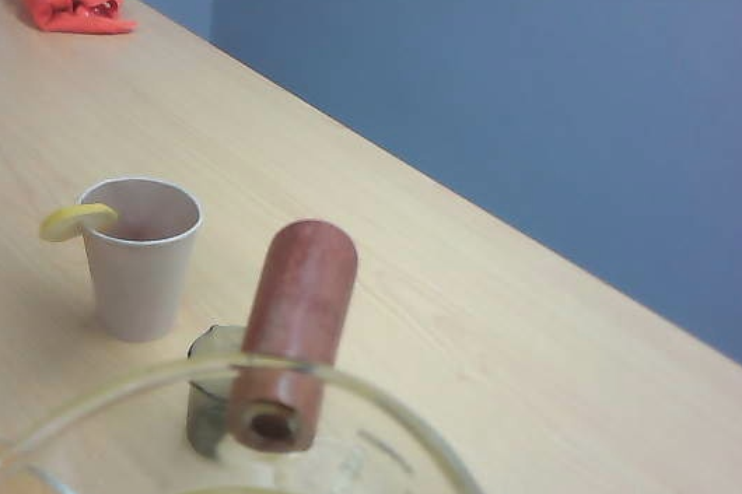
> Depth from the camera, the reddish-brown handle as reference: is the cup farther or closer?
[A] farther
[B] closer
A
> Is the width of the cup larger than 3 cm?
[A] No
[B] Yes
B
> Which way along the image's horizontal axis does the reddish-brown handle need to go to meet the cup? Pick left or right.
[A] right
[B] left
B
